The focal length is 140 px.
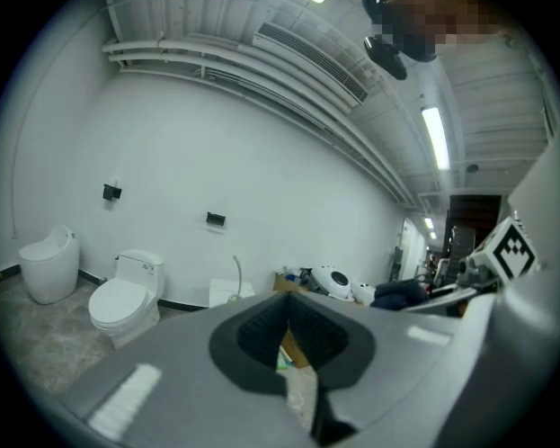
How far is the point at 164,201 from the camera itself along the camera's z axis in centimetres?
109.2

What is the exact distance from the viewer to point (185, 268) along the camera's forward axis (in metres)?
1.20

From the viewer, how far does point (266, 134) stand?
4.763ft

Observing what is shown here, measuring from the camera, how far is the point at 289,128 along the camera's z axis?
157.4cm

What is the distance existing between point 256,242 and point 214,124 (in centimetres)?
139.6

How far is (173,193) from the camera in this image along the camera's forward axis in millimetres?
1121

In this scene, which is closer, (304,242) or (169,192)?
(169,192)

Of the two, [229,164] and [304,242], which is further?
[304,242]

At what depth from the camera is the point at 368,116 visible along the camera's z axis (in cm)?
137.4

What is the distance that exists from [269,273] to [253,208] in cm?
80.1

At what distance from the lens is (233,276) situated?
141.0 centimetres

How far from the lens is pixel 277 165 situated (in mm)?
1530

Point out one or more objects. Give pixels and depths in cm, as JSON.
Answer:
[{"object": "brush handle", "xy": [240, 277], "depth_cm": 85.6}]

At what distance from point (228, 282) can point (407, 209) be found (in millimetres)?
5267

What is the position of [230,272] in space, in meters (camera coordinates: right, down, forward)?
(-0.545, 0.528, 1.396)

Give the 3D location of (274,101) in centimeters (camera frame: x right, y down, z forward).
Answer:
(-8.2, -159.7, 140.6)

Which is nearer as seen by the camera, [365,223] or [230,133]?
[230,133]

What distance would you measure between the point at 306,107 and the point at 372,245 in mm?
2750
